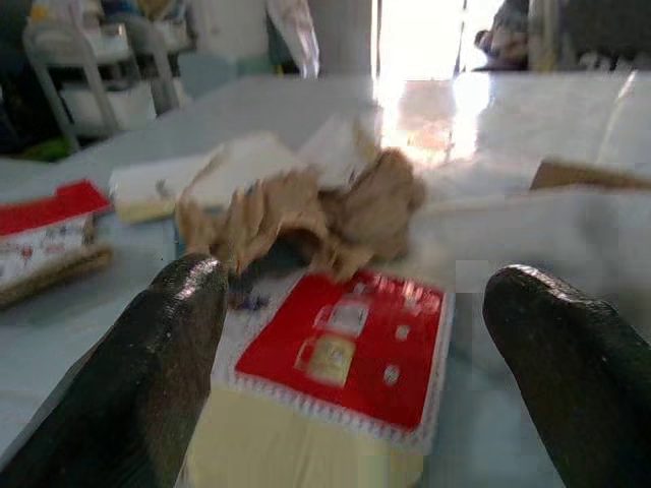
farther from camera: the red-and-yellow packet at (336, 391) than the point at (561, 397)?
yes
What's the as-the-crow-flies distance from the point at (213, 327) to the red-and-yellow packet at (336, 391), in cm? Number only.
7.4
Does the gap between the lens and the point at (224, 230) exceed 55 centimeters?
no
Is the point at (359, 463) set back farther from the camera than the point at (213, 327)?
yes
Is it the point at (158, 340) or the point at (298, 182) that's farther from the camera?
point at (298, 182)
